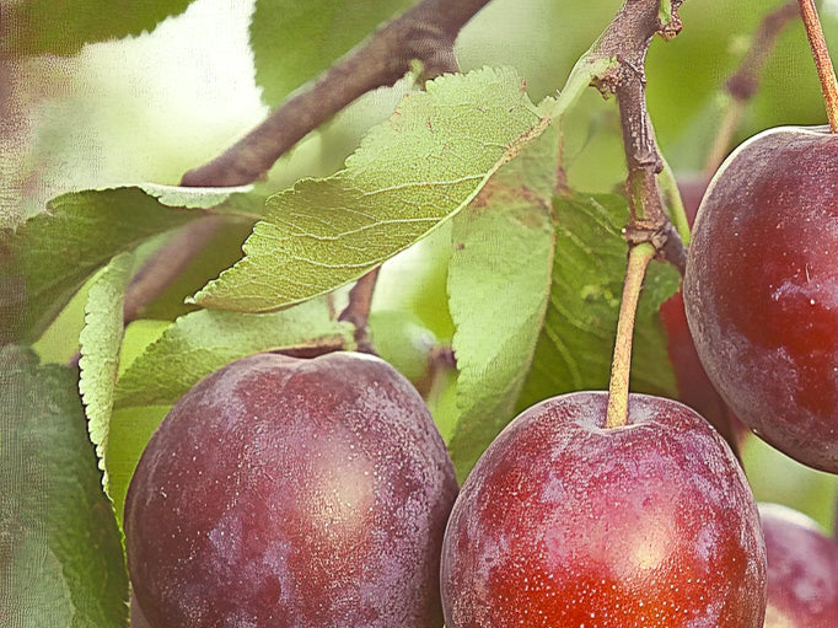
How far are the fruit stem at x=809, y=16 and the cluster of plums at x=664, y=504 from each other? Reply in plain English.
Best guess: 7.2 centimeters.
